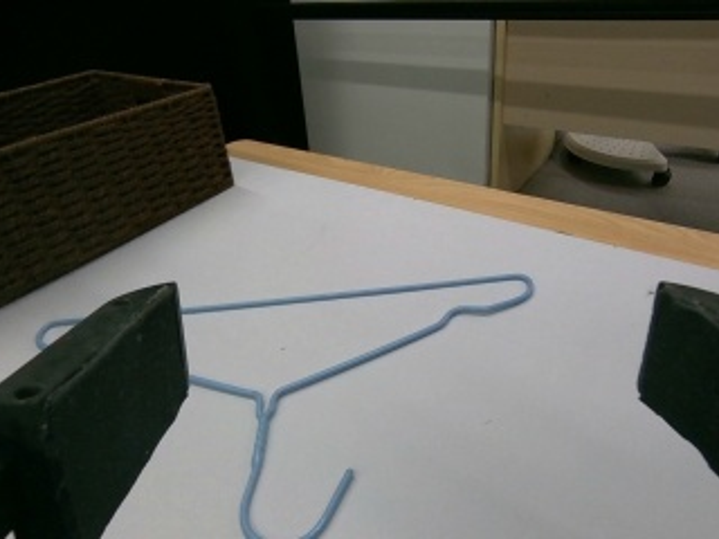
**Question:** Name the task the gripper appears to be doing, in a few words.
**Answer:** Reaching to pick up a clothes hanger.

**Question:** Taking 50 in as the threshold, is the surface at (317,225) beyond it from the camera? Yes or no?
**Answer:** No

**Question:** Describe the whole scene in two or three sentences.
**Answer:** A blue wire clothes hanger lies on a white tabletop with a light wooden edge, between two dark gripper fingers. A brown woven basket sits on the left side of the table. Beyond the table are pale panels and a grey floor area with a light-coloured object resting on it.

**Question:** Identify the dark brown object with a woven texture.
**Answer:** It is a woven, open-topped basket.

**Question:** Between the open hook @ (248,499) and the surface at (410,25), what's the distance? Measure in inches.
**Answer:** 58.2 in

